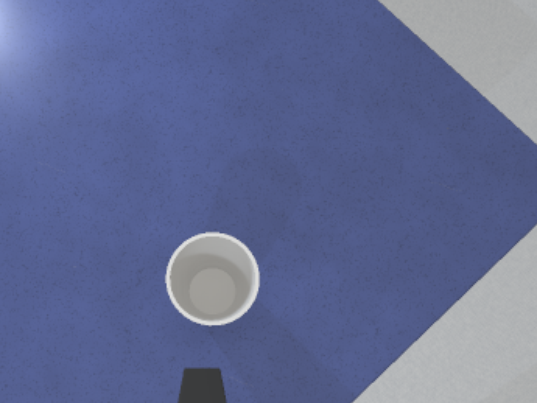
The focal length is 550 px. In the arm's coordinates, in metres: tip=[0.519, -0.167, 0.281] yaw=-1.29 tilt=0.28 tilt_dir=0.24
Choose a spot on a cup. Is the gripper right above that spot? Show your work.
Cup: at (212, 279)
Spot straight below the gripper: (172, 358)
Offset right in the picture ≈ 0.038 m
Offset up in the picture ≈ 0.072 m
Picture right, in the arm's axes = (cos(yaw), sin(yaw)) = (cos(-1.29), sin(-1.29)) = (0.277, -0.961)
Picture up, in the arm's axes = (-sin(yaw), cos(yaw)) = (0.961, 0.277)
Move = offset right × picture right + offset up × picture up = 0.038 × (0.277, -0.961) + 0.072 × (0.961, 0.277) = (0.080, -0.017) m
New position = tip + move = (0.519, -0.167) + (0.080, -0.017) = (0.599, -0.184) m
Length of the move = √(0.080² + (-0.017)²) = 0.082 m
Lined up (within 0.02 m)? 0.082 ≥ 0.02, so no
